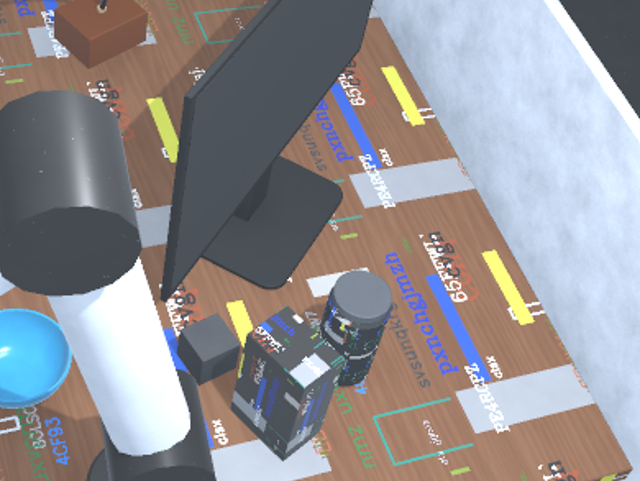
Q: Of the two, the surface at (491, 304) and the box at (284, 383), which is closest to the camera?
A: box at (284, 383)
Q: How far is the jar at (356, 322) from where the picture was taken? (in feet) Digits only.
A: 4.7
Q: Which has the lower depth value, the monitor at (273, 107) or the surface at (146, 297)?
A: surface at (146, 297)
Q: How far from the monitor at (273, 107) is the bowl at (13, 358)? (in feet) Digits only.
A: 1.4
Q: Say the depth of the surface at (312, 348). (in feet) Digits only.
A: 4.5
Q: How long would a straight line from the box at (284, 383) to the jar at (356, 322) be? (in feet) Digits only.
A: 0.4
